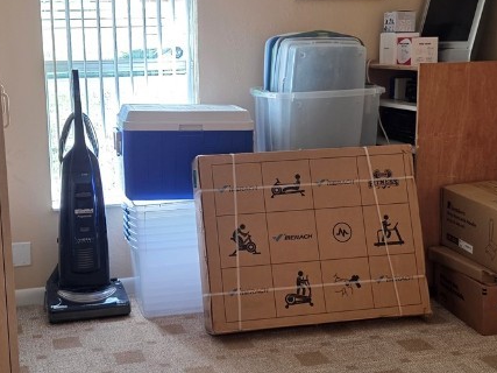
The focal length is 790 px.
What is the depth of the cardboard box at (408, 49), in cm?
377.7
